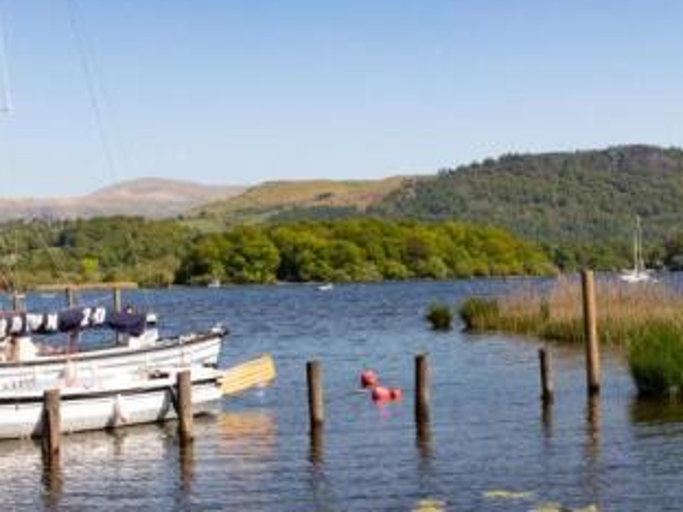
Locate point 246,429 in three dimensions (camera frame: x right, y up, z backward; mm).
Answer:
(-2154, -3986, -27177)

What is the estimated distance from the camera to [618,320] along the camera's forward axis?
43944 millimetres

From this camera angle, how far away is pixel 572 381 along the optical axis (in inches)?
1295

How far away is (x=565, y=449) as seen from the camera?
2167 cm

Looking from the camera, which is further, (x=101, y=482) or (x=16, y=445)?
(x=16, y=445)

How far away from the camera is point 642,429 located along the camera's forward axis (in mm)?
23327

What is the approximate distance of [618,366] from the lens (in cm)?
3611

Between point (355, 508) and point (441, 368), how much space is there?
914 inches

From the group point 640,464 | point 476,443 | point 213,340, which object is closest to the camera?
point 640,464

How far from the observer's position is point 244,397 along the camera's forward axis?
33.8 meters

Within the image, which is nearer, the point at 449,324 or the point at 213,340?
the point at 213,340

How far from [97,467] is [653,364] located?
1337 cm

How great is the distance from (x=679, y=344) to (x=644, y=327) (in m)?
12.8

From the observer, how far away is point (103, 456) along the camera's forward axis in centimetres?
2419

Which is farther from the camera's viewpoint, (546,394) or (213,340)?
(213,340)

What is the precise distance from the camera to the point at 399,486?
18.9 meters

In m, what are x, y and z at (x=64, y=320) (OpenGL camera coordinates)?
(-7.00, -1.64, -30.59)

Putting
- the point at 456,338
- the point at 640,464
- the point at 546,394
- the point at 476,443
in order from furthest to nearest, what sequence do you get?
the point at 456,338, the point at 546,394, the point at 476,443, the point at 640,464

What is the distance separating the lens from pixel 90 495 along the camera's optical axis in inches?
782

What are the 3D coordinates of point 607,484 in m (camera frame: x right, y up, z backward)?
(4.16, -3.59, -18.07)

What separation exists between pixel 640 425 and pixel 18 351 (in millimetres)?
15626

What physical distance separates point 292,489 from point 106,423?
9.42m

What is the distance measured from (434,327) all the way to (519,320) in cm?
928
